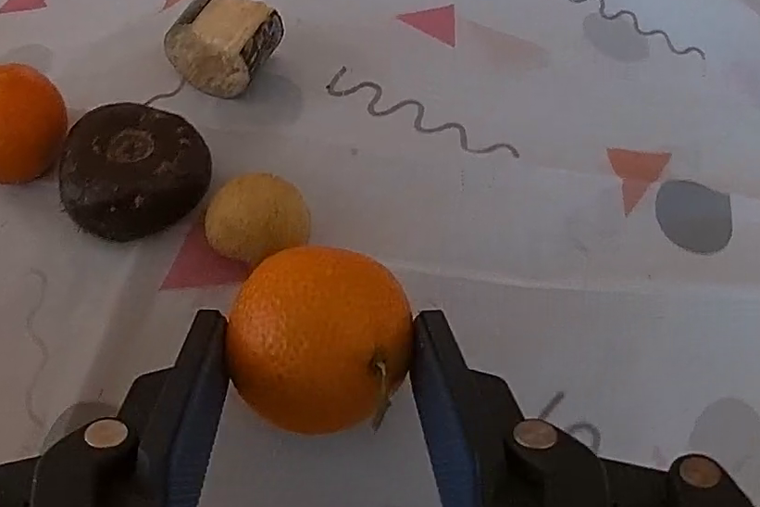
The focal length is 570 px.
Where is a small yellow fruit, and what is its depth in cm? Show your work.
Pixel: (255, 219)
Endpoints: (207, 238), (301, 196)
Apparent size = √((301 - 207)² + (238 - 196)²) = 103 px
Physical size ≈ 2.6 cm
Depth = focal length × physical size / apparent size = 570 × 2.6 / 103 = 14.4 cm
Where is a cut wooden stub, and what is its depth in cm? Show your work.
Pixel: (225, 34)
Endpoints: (183, 12), (259, 66)
Apparent size = √((259 - 183)² + (66 - 12)²) = 93 px
Physical size ≈ 3.0 cm
Depth = focal length × physical size / apparent size = 570 × 3.0 / 93 = 18.4 cm
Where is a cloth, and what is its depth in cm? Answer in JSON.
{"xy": [698, 156], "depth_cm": 16.7}
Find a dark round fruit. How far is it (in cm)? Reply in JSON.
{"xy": [132, 168], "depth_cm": 14.7}
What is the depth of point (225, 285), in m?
0.15
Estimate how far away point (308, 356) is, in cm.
10.0
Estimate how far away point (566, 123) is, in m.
0.18
